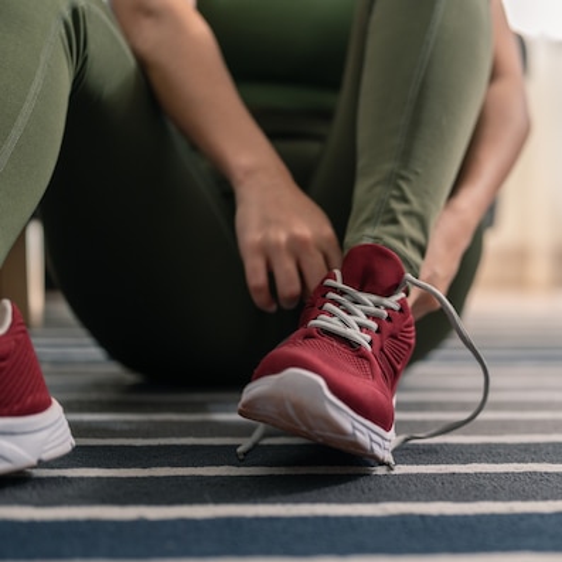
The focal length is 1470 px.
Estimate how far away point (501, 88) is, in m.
1.35
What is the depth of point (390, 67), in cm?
116.1
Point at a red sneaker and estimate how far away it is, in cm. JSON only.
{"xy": [340, 358], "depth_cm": 101.7}
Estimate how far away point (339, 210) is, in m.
1.29
